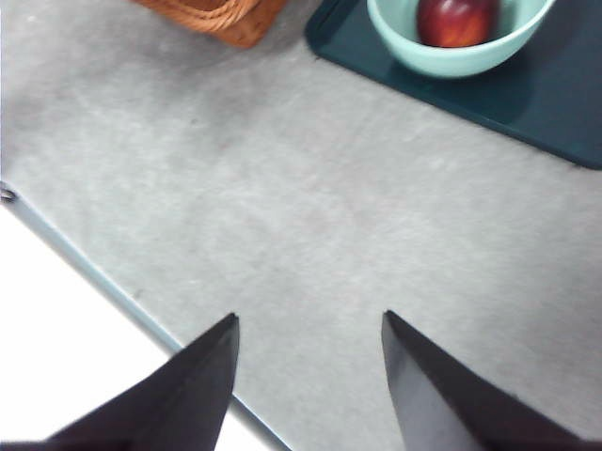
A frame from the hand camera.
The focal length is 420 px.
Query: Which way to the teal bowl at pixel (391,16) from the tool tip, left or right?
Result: Right, as far as I can tell.
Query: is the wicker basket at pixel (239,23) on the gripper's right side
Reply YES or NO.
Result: NO
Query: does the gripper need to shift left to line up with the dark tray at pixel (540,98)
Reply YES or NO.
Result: NO
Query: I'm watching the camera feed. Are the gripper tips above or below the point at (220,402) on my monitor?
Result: In the image, the gripper tips are above the point at (220,402).
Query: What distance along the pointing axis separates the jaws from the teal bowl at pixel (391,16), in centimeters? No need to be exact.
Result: That'd be 23 cm.
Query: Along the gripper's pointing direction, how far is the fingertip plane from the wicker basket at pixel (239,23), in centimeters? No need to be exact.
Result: 28 cm along the approach axis.
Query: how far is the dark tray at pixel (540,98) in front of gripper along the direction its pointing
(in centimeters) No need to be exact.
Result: About 20 cm along the axis.
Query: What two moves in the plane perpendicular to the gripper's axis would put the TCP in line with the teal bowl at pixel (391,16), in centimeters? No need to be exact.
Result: Shift 6 cm right and 10 cm up.
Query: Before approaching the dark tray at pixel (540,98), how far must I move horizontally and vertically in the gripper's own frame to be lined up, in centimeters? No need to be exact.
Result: It's 16 cm right and 5 cm up in the gripper's frame.
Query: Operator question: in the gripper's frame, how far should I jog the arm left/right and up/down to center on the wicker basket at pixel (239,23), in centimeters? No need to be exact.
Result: Move 6 cm left and 10 cm up.
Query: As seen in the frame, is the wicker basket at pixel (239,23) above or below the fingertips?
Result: The wicker basket at pixel (239,23) appears above the fingertips in the frame.
